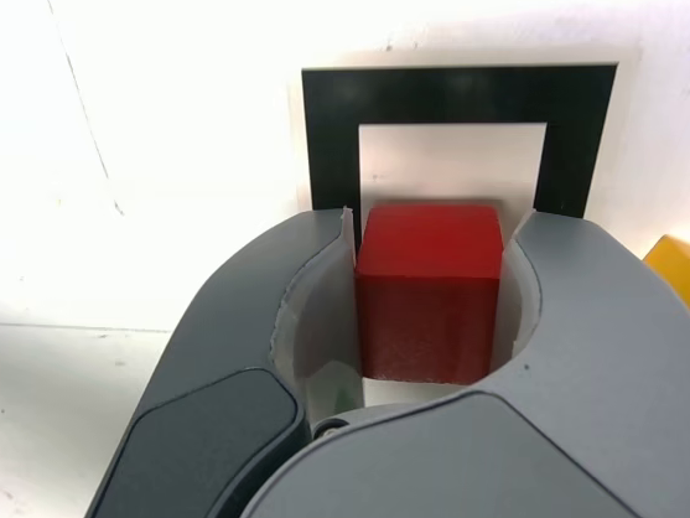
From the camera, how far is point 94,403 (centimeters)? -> Around 25.0 cm.
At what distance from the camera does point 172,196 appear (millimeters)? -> About 184 mm.
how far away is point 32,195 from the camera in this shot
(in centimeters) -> Approximately 19.1 cm.
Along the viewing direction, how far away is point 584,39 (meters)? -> Looks like 0.143 m.
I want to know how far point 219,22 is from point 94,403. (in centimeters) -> roughly 20.0 cm
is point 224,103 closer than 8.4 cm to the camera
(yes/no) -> No.
